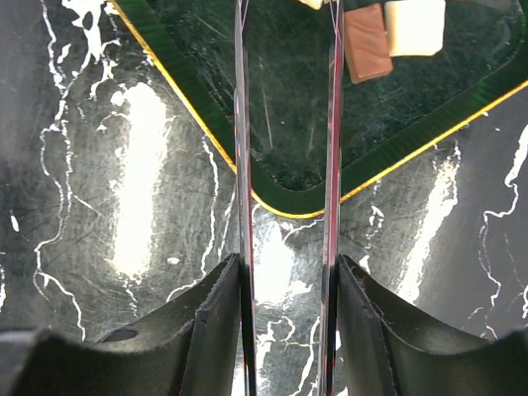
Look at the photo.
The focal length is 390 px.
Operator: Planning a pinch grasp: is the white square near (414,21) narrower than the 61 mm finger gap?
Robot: yes
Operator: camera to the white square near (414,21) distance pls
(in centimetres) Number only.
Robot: 19.0
